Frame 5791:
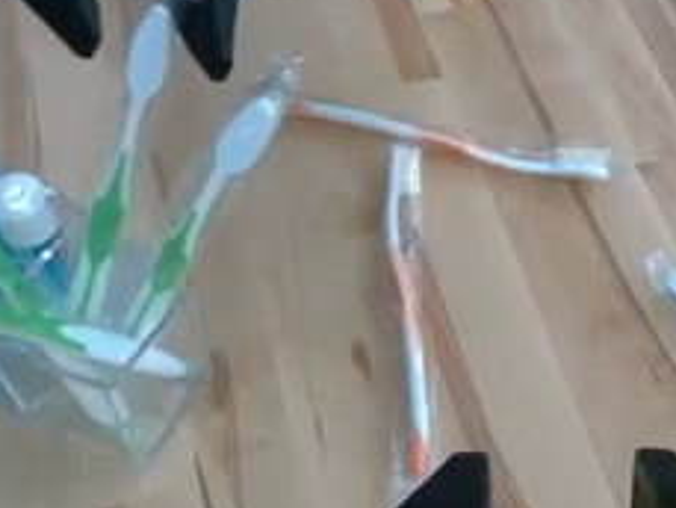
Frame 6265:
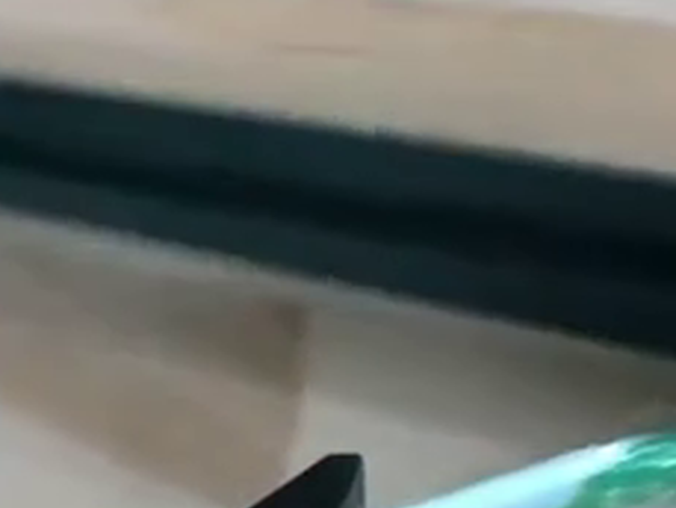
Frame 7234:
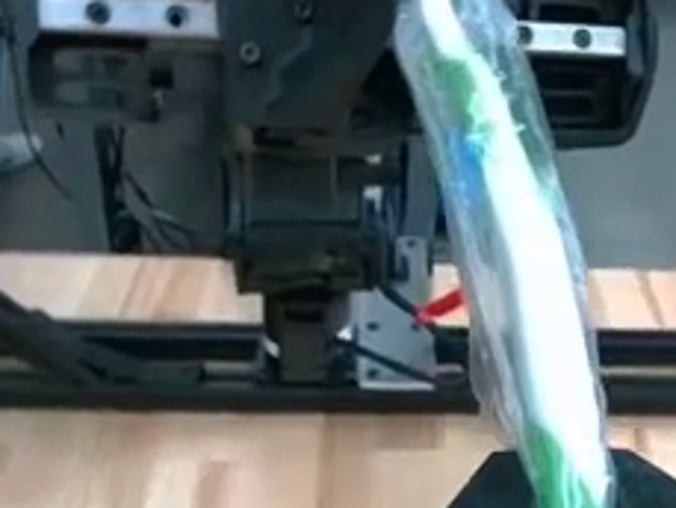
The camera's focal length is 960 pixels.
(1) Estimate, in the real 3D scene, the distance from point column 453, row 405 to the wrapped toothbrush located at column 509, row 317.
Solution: Close to 52.2 cm.
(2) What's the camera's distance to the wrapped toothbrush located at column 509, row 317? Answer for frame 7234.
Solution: The camera is 10.8 cm from the wrapped toothbrush located at column 509, row 317.
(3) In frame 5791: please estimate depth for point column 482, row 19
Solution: Point column 482, row 19 sits about 59.1 cm away.
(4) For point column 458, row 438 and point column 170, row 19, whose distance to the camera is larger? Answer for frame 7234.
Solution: Point column 458, row 438, I'd say.
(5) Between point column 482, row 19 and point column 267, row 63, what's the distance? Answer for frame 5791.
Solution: 13.3 cm
